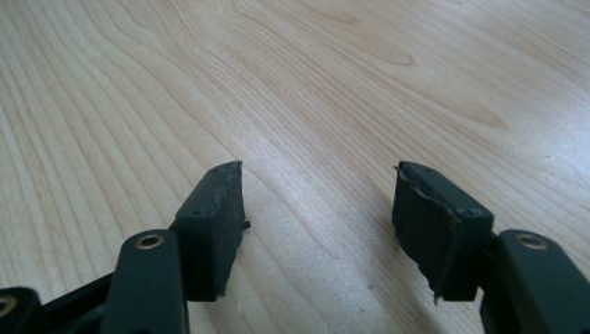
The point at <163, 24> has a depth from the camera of 16.7 centimeters.
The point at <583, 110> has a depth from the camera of 13.4 centimeters.
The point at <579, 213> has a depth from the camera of 10.9 centimeters.
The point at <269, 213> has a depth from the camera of 10.9 centimeters.
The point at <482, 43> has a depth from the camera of 15.8 centimeters.
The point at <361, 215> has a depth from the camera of 10.9 centimeters.
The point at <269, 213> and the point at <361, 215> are 3.3 centimeters apart.
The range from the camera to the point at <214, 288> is 6.7 centimeters.
